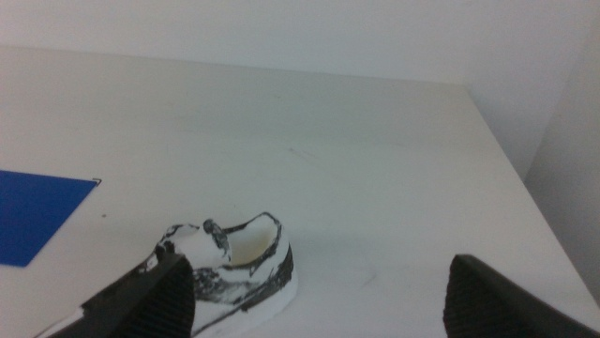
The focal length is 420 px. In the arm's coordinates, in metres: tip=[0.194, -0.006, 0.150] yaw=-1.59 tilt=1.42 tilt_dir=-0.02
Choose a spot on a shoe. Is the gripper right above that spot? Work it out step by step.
Shoe: pixel (234, 268)
Going straight down, the gripper lands: below the image
Error right in the image ≈ -0.040 m
Error up in the image ≈ 0.085 m
Image right, in the arm's axes = (cos(yaw), sin(yaw)) = (cos(-1.59), sin(-1.59)) = (-0.019, -1.000)
Image up, in the arm's axes = (-sin(yaw), cos(yaw)) = (1.000, -0.019)
Move = error right × image right + error up × image up = -0.040 × (-0.019, -1.000) + 0.085 × (1.000, -0.019) = (0.086, 0.038) m
New position = tip + move = (0.194, -0.006) + (0.086, 0.038) = (0.280, 0.032) m
Distance to move = √(0.086² + 0.038²) = 0.094 m
Lined up (within 0.02 m)? 0.094 ≥ 0.02, so no
